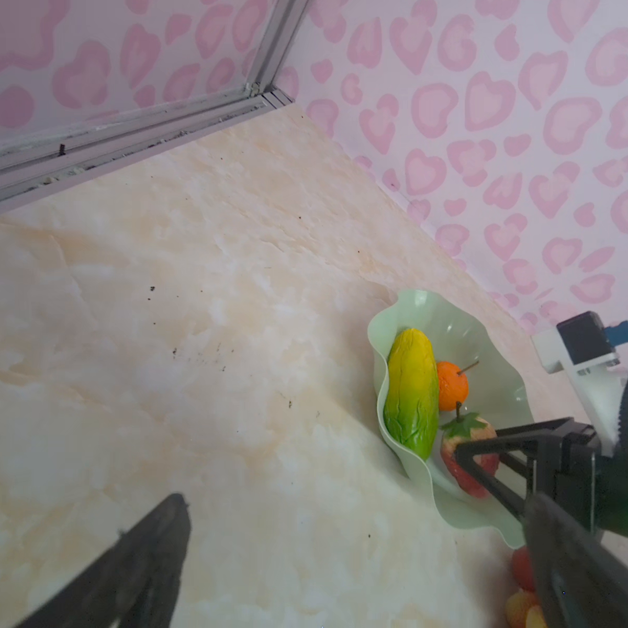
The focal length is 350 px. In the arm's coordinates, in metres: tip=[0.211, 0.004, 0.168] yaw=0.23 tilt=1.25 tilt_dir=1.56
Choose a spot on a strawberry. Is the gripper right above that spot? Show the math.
Strawberry: at (469, 428)
Going straight down, the gripper lands at: (176, 579)
Gap right in the picture ≈ 0.206 m
Gap up in the picture ≈ 0.110 m
Picture right, in the arm's axes = (cos(yaw), sin(yaw)) = (cos(0.23), sin(0.23)) = (0.974, 0.228)
Picture up, in the arm's axes = (-sin(yaw), cos(yaw)) = (-0.228, 0.974)
Move = gap right × picture right + gap up × picture up = 0.206 × (0.974, 0.228) + 0.110 × (-0.228, 0.974) = (0.176, 0.154) m
New position = tip + move = (0.211, 0.004) + (0.176, 0.154) = (0.387, 0.158) m
Distance to move = √(0.176² + 0.154²) = 0.234 m
Lined up (within 0.02 m)? 0.234 ≥ 0.02, so no
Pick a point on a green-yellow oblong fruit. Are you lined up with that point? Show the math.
Green-yellow oblong fruit: at (413, 393)
Going straight down, the gripper lands at: (176, 579)
Gap right in the picture ≈ 0.153 m
Gap up in the picture ≈ 0.133 m
Picture right, in the arm's axes = (cos(yaw), sin(yaw)) = (cos(0.23), sin(0.23)) = (0.974, 0.228)
Picture up, in the arm's axes = (-sin(yaw), cos(yaw)) = (-0.228, 0.974)
Move = gap right × picture right + gap up × picture up = 0.153 × (0.974, 0.228) + 0.133 × (-0.228, 0.974) = (0.119, 0.164) m
New position = tip + move = (0.211, 0.004) + (0.119, 0.164) = (0.330, 0.168) m
Distance to move = √(0.119² + 0.164²) = 0.203 m
Lined up (within 0.02 m)? 0.203 ≥ 0.02, so no
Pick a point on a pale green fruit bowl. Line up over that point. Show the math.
Pale green fruit bowl: at (455, 332)
Going straight down, the gripper lands at: (176, 579)
Gap right in the picture ≈ 0.230 m
Gap up in the picture ≈ 0.228 m
Picture right, in the arm's axes = (cos(yaw), sin(yaw)) = (cos(0.23), sin(0.23)) = (0.974, 0.228)
Picture up, in the arm's axes = (-sin(yaw), cos(yaw)) = (-0.228, 0.974)
Move = gap right × picture right + gap up × picture up = 0.230 × (0.974, 0.228) + 0.228 × (-0.228, 0.974) = (0.172, 0.275) m
New position = tip + move = (0.211, 0.004) + (0.172, 0.275) = (0.383, 0.279) m
Distance to move = √(0.172² + 0.275²) = 0.324 m
Already lined up (within 0.02 m)? 0.324 ≥ 0.02, so no
